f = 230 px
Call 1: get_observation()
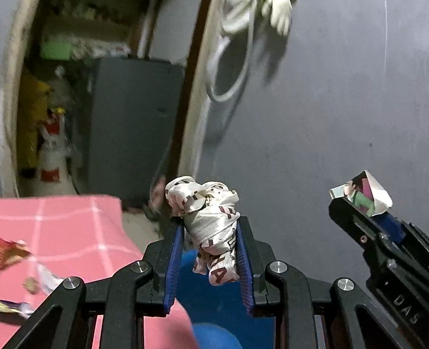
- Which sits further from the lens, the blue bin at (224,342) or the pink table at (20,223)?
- The blue bin, by depth.
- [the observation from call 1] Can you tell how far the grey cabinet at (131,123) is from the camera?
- Depth: 1081 millimetres.
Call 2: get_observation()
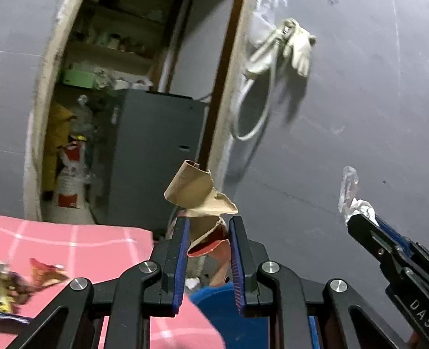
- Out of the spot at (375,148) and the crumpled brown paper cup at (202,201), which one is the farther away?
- That's the spot at (375,148).
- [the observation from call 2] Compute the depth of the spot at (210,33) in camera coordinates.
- It's about 1369 millimetres away.
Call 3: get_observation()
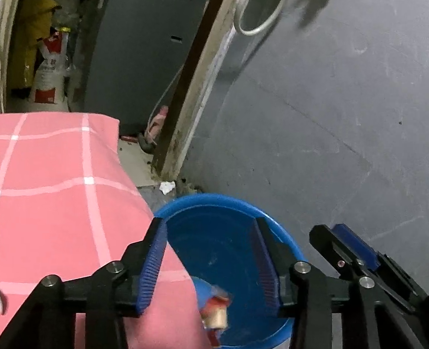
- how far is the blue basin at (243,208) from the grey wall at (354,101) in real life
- Roughly 438 millimetres in a straight line.
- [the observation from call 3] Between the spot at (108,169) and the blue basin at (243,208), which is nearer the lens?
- The spot at (108,169) is nearer the lens.
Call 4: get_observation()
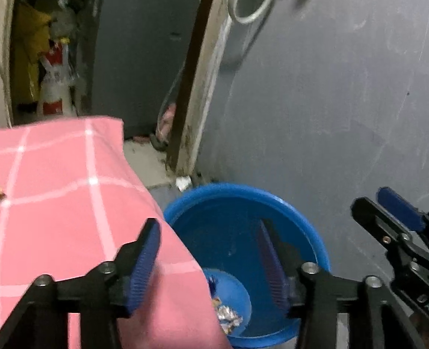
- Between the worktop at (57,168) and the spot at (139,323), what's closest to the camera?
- Pretty sure it's the spot at (139,323).
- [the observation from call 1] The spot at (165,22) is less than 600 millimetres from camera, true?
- No.
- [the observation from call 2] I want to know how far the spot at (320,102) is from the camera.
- Estimated at 714 millimetres.
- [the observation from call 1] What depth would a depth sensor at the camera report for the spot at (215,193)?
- Depth: 121 millimetres.
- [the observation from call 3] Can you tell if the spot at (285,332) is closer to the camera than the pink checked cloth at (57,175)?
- No.
